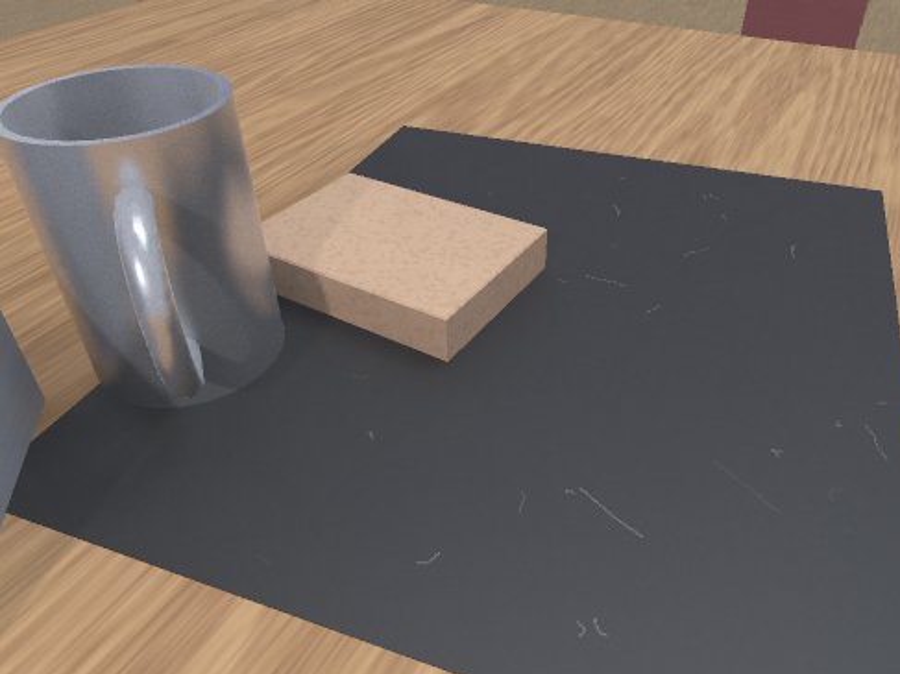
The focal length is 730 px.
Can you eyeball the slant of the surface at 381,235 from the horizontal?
0°
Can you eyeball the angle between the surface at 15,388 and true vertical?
0°
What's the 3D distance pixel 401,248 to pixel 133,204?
4.7 in
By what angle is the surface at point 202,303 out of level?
90°
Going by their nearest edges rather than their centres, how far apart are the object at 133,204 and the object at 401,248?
0.3 in
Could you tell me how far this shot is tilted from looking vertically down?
53°
